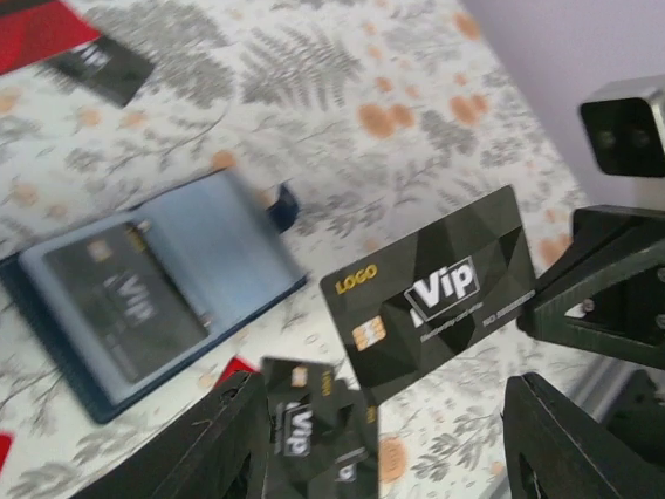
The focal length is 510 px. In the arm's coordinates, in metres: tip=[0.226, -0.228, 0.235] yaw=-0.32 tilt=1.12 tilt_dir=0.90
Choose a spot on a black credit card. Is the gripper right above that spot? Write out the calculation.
Black credit card: pixel (144, 322)
Spot straight below the gripper: (135, 487)
Error right in the image: about -0.017 m
Error up in the image: about 0.081 m
Image right, in the arm's axes = (cos(yaw), sin(yaw)) = (cos(-0.32), sin(-0.32)) = (0.949, -0.315)
Image up, in the arm's axes = (-sin(yaw), cos(yaw)) = (0.315, 0.949)
Move = error right * image right + error up * image up = -0.017 * (0.949, -0.315) + 0.081 * (0.315, 0.949) = (0.009, 0.082) m
Goal = tip + move = (0.226, -0.228) + (0.009, 0.082) = (0.235, -0.146) m
Distance to move = sqrt(0.009^2 + 0.082^2) = 0.082 m
Lined up (within 0.02 m)? 0.082 >= 0.02, so no
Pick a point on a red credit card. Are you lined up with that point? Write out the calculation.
Red credit card: pixel (9, 29)
Spot straight below the gripper: (135, 487)
Error right in the image: about -0.142 m
Error up in the image: about 0.257 m
Image right, in the arm's axes = (cos(yaw), sin(yaw)) = (cos(-0.32), sin(-0.32)) = (0.949, -0.315)
Image up, in the arm's axes = (-sin(yaw), cos(yaw)) = (0.315, 0.949)
Move = error right * image right + error up * image up = -0.142 * (0.949, -0.315) + 0.257 * (0.315, 0.949) = (-0.054, 0.289) m
Goal = tip + move = (0.226, -0.228) + (-0.054, 0.289) = (0.172, 0.061) m
Distance to move = sqrt((-0.054)^2 + 0.289^2) = 0.294 m
Lined up (within 0.02 m)? 0.294 >= 0.02, so no
